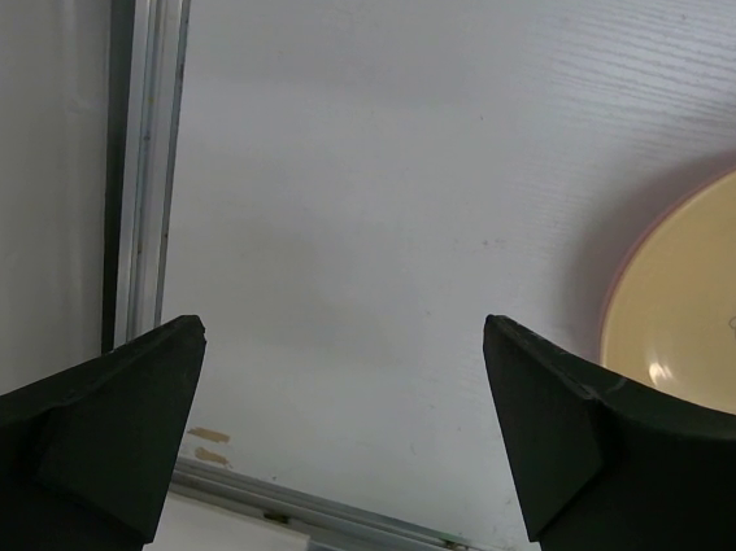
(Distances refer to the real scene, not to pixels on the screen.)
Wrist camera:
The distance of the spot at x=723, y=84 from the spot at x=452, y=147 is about 14 centimeters.
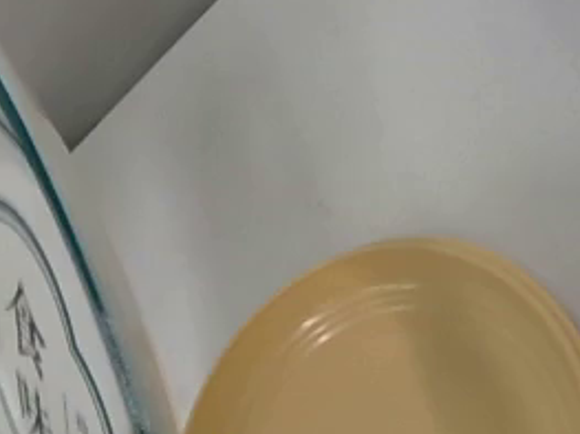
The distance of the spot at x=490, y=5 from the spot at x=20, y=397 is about 31 centimeters.
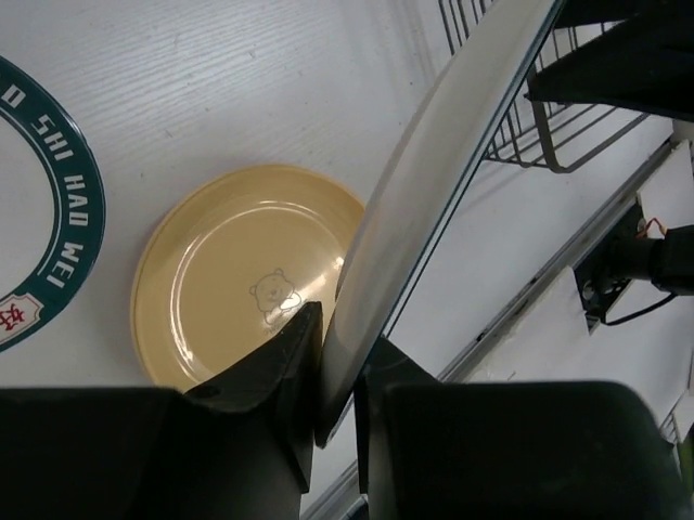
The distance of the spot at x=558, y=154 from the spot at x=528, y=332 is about 23 centimeters.
